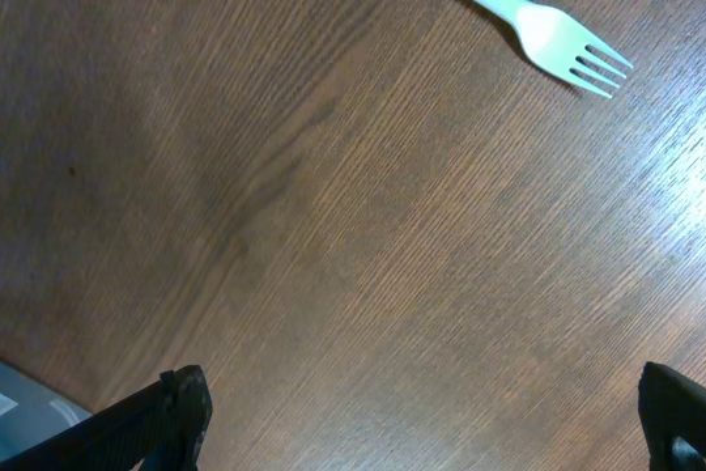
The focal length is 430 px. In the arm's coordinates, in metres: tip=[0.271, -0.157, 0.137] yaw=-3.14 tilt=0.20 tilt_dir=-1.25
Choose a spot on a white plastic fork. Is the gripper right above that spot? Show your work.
White plastic fork: pixel (554, 38)
Going straight down, the gripper lands at: (431, 234)
Error right in the picture ≈ 0.058 m
Error up in the picture ≈ 0.100 m
Picture right, in the arm's axes = (cos(yaw), sin(yaw)) = (cos(-3.14), sin(-3.14)) = (-1.000, -0.002)
Picture up, in the arm's axes = (-sin(yaw), cos(yaw)) = (0.002, -1.000)
Move = error right × picture right + error up × picture up = 0.058 × (-1.000, -0.002) + 0.100 × (0.002, -1.000) = (-0.058, -0.100) m
Goal = tip + move = (0.271, -0.157) + (-0.058, -0.100) = (0.213, -0.257) m
Distance to move = √((-0.058)² + (-0.100)²) = 0.116 m
Lined up (within 0.02 m)? 0.116 ≥ 0.02, so no
